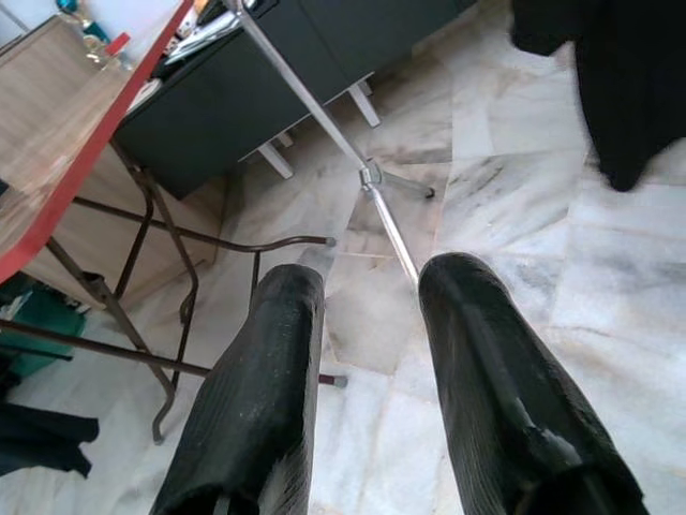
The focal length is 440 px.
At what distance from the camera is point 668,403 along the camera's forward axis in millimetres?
629

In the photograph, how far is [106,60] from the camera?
4.817 ft

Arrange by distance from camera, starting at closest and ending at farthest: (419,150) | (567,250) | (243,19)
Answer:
(243,19), (567,250), (419,150)

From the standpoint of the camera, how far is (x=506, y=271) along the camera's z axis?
2.895 ft

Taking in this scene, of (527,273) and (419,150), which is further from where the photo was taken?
(419,150)

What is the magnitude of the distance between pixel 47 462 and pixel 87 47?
141.2 cm

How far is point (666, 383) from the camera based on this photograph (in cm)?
64.4

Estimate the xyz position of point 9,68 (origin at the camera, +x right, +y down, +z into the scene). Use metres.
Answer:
(-0.984, -0.546, 1.254)

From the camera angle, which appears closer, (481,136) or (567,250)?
(567,250)

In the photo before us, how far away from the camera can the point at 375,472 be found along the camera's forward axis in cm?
80.4

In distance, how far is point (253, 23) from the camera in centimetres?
63.6

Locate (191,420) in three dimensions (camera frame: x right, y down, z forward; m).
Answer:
(-0.023, 0.024, 0.063)

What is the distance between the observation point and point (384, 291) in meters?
1.032

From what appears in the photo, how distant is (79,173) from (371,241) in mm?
754

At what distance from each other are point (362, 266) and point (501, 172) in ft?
1.344

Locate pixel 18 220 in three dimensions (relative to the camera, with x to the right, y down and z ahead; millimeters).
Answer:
(-366, -39, 478)

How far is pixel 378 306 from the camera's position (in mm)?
1017

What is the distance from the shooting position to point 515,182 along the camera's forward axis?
99.8 cm

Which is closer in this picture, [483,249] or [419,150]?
[483,249]

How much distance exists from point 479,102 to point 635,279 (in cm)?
70.1

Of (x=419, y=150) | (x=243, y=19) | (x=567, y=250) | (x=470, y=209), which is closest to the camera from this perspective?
(x=243, y=19)

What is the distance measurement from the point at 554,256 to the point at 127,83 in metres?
0.807

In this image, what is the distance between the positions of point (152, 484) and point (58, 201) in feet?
2.963
